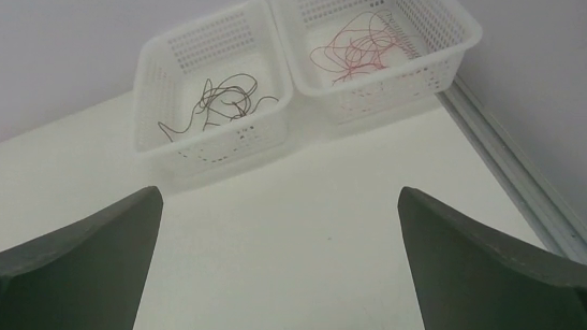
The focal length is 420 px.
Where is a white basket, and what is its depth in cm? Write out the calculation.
Position in the image: (434, 29)
Edges: (289, 62), (461, 5)
Size in pixels = √((461 − 289)² + (62 − 5)²) = 181 px
Actual size ≈ 26.9 cm
Distance = focal length × actual size ÷ size in pixels = 420 × 26.9 ÷ 181 = 62.4 cm
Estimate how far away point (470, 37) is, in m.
0.568
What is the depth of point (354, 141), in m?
0.636
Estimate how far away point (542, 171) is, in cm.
54.1
